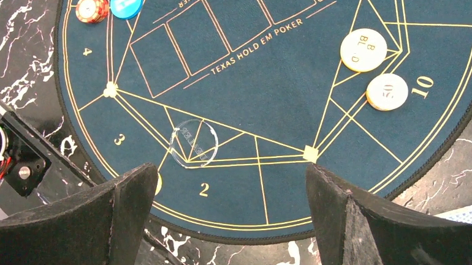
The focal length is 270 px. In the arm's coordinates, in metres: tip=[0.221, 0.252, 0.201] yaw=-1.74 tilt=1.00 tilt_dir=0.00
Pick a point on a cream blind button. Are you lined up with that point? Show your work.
Cream blind button: at (364, 49)
Spot straight below the gripper: (271, 168)
Error right in the image ≈ 0.112 m
Error up in the image ≈ 0.135 m
Image right, in the arm's axes = (cos(yaw), sin(yaw)) = (cos(-1.74), sin(-1.74)) = (-0.168, -0.986)
Image up, in the arm's axes = (-sin(yaw), cos(yaw)) = (0.986, -0.168)
Move = error right × image right + error up × image up = 0.112 × (-0.168, -0.986) + 0.135 × (0.986, -0.168) = (0.114, -0.133) m
Goal = tip + move = (0.221, 0.252) + (0.114, -0.133) = (0.335, 0.119) m
Distance to move = √(0.114² + (-0.133)²) = 0.175 m
Lined up (within 0.02 m)? 0.175 ≥ 0.02, so no
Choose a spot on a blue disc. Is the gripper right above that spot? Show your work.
Blue disc: at (127, 2)
Spot straight below the gripper: (271, 168)
Error right in the image ≈ -0.200 m
Error up in the image ≈ 0.236 m
Image right, in the arm's axes = (cos(yaw), sin(yaw)) = (cos(-1.74), sin(-1.74)) = (-0.168, -0.986)
Image up, in the arm's axes = (-sin(yaw), cos(yaw)) = (0.986, -0.168)
Move = error right × image right + error up × image up = -0.200 × (-0.168, -0.986) + 0.236 × (0.986, -0.168) = (0.266, 0.158) m
Goal = tip + move = (0.221, 0.252) + (0.266, 0.158) = (0.487, 0.410) m
Distance to move = √(0.266² + 0.158²) = 0.309 m
Lined up (within 0.02 m)? 0.309 ≥ 0.02, so no
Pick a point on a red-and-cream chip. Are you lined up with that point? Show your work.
Red-and-cream chip: at (92, 8)
Spot straight below the gripper: (271, 168)
Error right in the image ≈ -0.250 m
Error up in the image ≈ 0.228 m
Image right, in the arm's axes = (cos(yaw), sin(yaw)) = (cos(-1.74), sin(-1.74)) = (-0.168, -0.986)
Image up, in the arm's axes = (-sin(yaw), cos(yaw)) = (0.986, -0.168)
Move = error right × image right + error up × image up = -0.250 × (-0.168, -0.986) + 0.228 × (0.986, -0.168) = (0.267, 0.208) m
Goal = tip + move = (0.221, 0.252) + (0.267, 0.208) = (0.488, 0.460) m
Distance to move = √(0.267² + 0.208²) = 0.338 m
Lined up (within 0.02 m)? 0.338 ≥ 0.02, so no
